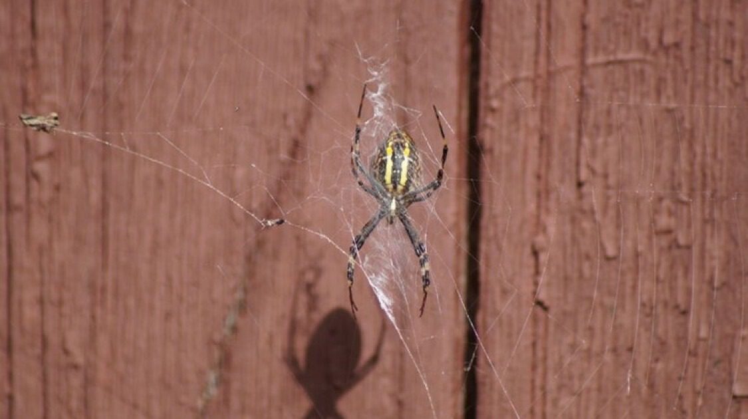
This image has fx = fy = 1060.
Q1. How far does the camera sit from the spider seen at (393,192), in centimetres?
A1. 21.2 cm

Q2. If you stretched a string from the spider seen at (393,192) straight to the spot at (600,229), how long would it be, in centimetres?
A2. 5.2 cm

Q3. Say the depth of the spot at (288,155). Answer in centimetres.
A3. 16.8 cm

